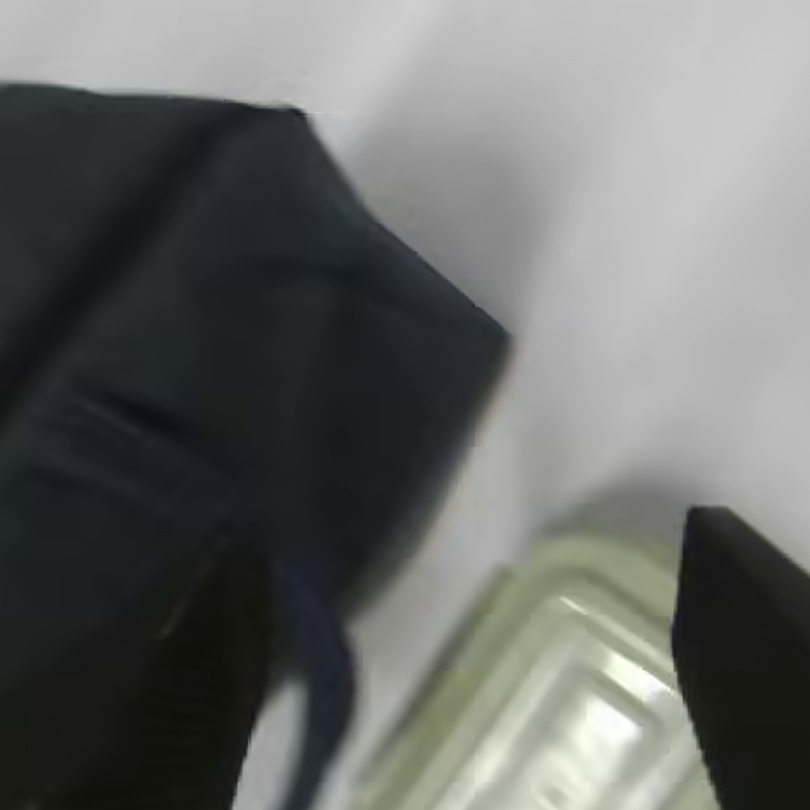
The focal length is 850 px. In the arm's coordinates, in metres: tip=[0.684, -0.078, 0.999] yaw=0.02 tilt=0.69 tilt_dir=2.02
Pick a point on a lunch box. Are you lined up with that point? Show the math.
Lunch box: at (564, 716)
Spot straight below the gripper: (623, 557)
Gap right in the picture ~ -0.019 m
Gap up in the picture ~ -0.047 m
Picture right, in the arm's axes = (cos(yaw), sin(yaw)) = (cos(0.02), sin(0.02)) = (1.000, 0.020)
Picture up, in the arm's axes = (-sin(yaw), cos(yaw)) = (-0.020, 1.000)
Move = gap right * picture right + gap up * picture up = -0.019 * (1.000, 0.020) + (-0.047) * (-0.020, 1.000) = (-0.018, -0.047) m
Goal = tip + move = (0.684, -0.078) + (-0.018, -0.047) = (0.666, -0.125) m
Distance to move = sqrt((-0.018)**2 + (-0.047)**2) = 0.050 m
Lined up (within 0.02 m)? 0.050 >= 0.02, so no
